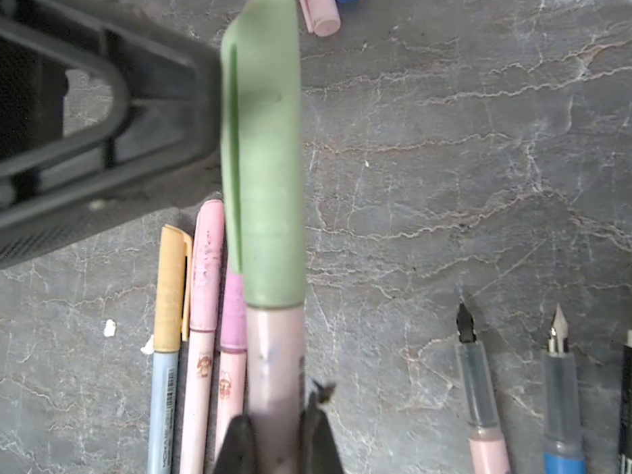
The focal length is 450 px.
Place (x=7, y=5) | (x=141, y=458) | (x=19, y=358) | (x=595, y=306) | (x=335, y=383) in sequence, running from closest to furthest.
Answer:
(x=7, y=5), (x=595, y=306), (x=335, y=383), (x=141, y=458), (x=19, y=358)

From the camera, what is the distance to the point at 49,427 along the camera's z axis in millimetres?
257

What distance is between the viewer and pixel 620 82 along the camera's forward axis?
0.178 m

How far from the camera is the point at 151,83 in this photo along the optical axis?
0.215 ft

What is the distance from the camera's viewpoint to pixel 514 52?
19.0 centimetres

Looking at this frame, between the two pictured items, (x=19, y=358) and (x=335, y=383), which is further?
(x=19, y=358)

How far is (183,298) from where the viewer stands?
22.9 cm

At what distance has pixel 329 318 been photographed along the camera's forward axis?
20.7 centimetres

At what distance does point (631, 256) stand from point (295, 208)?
0.139m

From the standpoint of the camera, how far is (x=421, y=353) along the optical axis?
194 millimetres

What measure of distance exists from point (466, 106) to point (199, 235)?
13.2 cm

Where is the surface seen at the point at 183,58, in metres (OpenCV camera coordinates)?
(-0.020, -0.025, 0.064)

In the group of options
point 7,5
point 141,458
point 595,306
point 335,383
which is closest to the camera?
point 7,5

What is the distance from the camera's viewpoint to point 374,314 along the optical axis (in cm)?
20.1

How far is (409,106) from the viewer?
203 mm

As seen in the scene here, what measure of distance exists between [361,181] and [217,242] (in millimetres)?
74

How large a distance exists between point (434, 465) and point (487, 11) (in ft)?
0.565

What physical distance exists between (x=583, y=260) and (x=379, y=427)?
0.318ft

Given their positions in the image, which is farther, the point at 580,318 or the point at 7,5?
the point at 580,318

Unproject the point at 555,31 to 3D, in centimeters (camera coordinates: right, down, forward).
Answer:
(9.4, -7.7, 18.6)

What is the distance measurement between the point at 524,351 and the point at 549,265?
0.102 ft

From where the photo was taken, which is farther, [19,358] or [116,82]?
[19,358]

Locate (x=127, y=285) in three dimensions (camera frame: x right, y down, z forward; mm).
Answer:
(-104, 24, 247)
